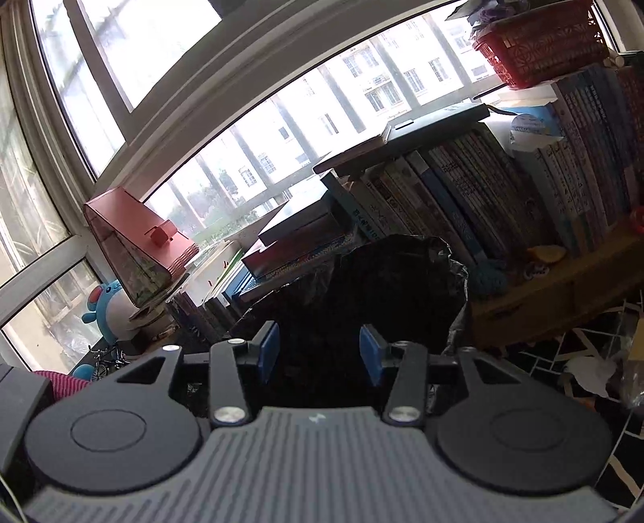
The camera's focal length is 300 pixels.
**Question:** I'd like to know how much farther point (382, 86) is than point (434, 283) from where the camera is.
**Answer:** 9.6 inches.

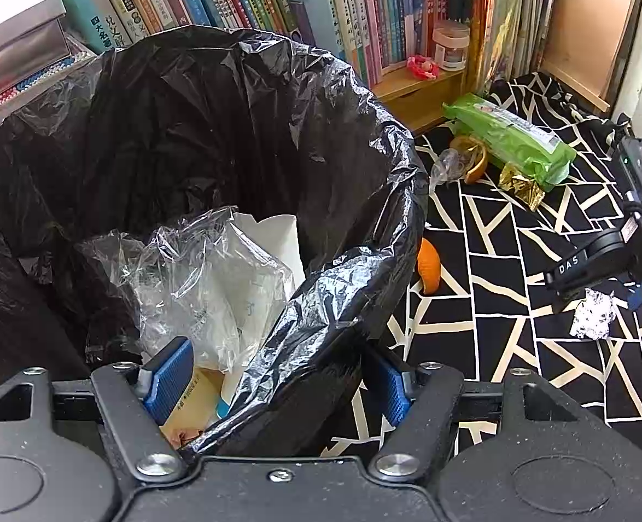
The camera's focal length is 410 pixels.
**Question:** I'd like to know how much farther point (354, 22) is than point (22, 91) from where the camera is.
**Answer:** 9.6 inches.

